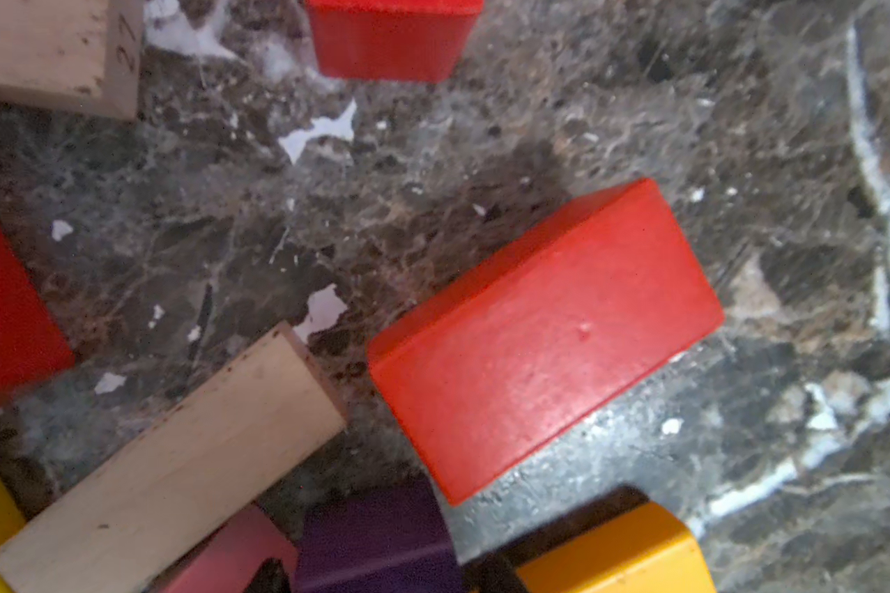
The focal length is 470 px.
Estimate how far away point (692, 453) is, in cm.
11.8
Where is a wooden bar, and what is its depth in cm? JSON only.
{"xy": [260, 417], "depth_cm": 9.6}
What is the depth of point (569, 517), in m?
0.118
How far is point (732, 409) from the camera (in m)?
0.118
